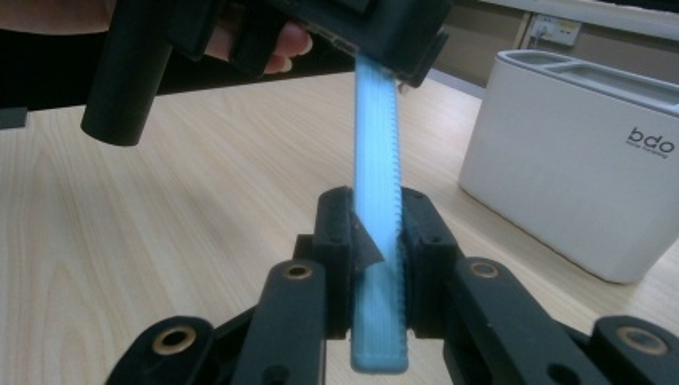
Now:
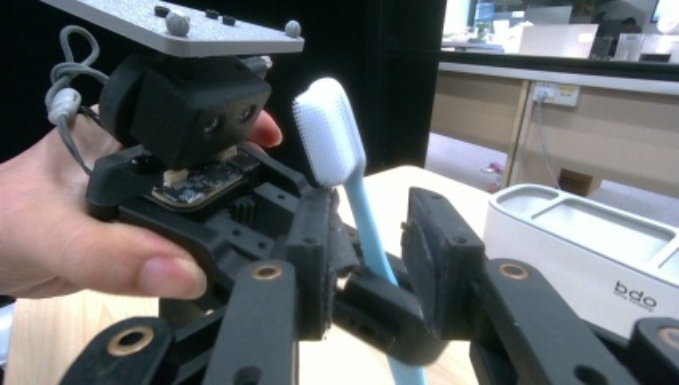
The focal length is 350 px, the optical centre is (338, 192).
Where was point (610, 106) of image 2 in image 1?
[608, 48]
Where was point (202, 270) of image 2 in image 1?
out of view
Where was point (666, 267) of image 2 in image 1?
out of view
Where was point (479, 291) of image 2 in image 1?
on the gripper
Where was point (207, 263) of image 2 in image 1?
out of view
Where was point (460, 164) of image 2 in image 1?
hidden
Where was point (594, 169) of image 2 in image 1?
hidden
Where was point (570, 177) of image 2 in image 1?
hidden
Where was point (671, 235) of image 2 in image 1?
out of view
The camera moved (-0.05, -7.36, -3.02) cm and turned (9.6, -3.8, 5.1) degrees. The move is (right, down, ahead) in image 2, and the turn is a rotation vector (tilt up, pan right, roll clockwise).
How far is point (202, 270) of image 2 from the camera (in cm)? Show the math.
Match in image 1: out of view, so can't triangulate
Estimated depth ≈ 11.5 cm
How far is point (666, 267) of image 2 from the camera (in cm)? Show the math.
Match in image 1: out of view, so can't triangulate
Estimated depth ≈ 21.0 cm
